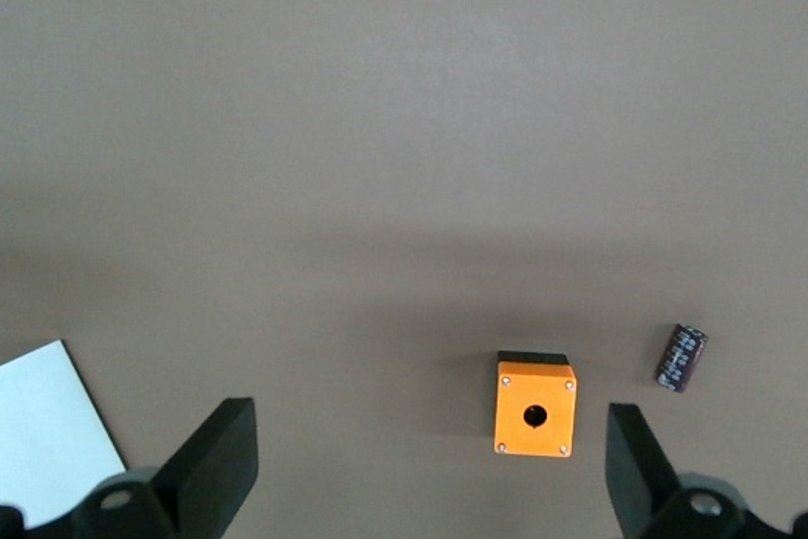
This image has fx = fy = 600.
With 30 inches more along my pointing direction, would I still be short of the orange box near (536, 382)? no
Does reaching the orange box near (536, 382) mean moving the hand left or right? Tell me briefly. right
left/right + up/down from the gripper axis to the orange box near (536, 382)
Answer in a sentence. The gripper should go 2.8 inches to the right and 6.1 inches down.
